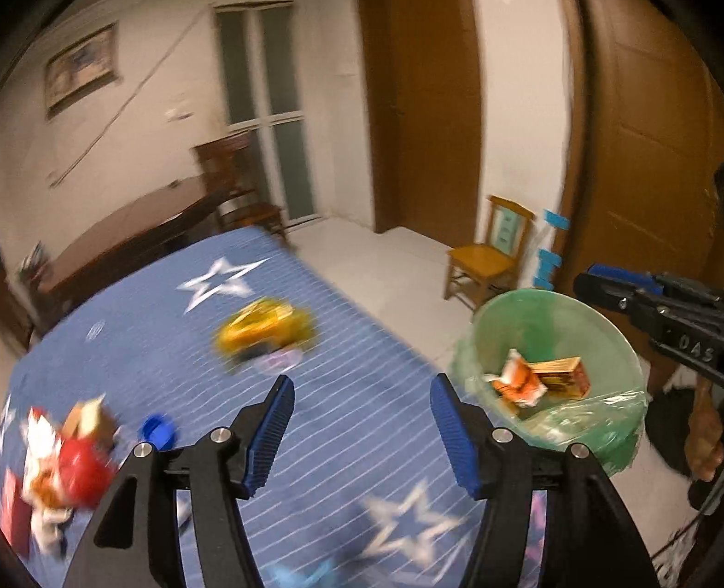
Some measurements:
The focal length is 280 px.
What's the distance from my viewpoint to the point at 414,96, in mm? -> 1496 mm
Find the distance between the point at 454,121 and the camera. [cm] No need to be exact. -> 137 cm
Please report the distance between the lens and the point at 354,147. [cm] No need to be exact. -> 193 cm
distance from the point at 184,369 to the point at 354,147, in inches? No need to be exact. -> 81 in
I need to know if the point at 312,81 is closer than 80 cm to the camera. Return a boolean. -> False
